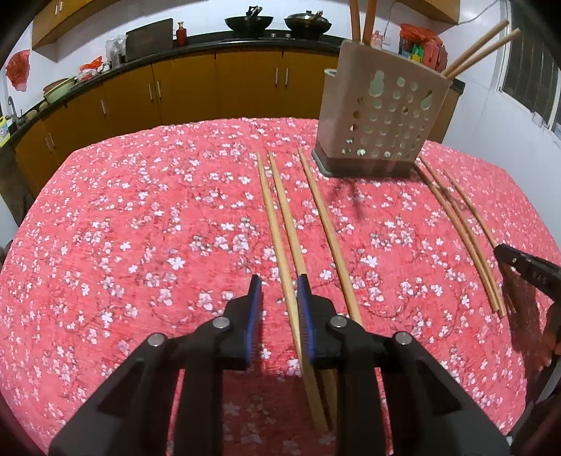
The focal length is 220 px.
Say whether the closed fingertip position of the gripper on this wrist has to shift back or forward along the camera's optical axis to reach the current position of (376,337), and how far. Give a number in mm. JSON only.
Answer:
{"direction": "back", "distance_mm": 62}

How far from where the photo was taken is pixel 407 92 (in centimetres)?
14.6

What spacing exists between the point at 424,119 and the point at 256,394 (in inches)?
11.09

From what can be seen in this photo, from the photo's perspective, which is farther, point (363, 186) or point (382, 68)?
point (363, 186)

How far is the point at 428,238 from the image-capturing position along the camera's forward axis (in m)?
0.173

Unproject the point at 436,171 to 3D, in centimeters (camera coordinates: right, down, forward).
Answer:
(24.5, -9.0, 26.5)

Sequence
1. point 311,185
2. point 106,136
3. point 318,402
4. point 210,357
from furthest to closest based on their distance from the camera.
point 106,136 > point 311,185 > point 318,402 > point 210,357

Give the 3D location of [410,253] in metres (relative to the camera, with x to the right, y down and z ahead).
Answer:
(0.113, 0.021, 0.161)

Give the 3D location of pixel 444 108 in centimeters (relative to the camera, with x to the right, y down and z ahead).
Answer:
(137.8, -100.8, 118.5)

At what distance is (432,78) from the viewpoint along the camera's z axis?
129 mm

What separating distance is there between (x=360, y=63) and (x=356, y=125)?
0.064 metres

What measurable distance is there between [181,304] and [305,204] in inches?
5.21

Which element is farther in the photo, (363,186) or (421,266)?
(363,186)

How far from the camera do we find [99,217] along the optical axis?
165mm

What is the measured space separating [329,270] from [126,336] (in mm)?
150

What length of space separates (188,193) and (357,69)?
188 millimetres

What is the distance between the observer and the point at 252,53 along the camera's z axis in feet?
2.895

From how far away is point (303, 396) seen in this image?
3.69 inches

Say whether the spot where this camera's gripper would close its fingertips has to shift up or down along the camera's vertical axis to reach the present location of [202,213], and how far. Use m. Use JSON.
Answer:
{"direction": "up", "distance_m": 0.048}

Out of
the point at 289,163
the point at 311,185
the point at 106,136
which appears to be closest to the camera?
the point at 311,185

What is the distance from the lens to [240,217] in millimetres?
176

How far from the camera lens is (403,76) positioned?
5.20 inches

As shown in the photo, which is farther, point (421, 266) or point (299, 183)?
point (299, 183)

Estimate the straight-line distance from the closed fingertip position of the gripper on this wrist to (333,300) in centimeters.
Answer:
3.8

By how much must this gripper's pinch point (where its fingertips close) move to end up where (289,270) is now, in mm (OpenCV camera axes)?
(7, -6, 17)

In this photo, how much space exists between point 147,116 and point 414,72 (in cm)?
142.5

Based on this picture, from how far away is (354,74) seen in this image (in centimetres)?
13.4
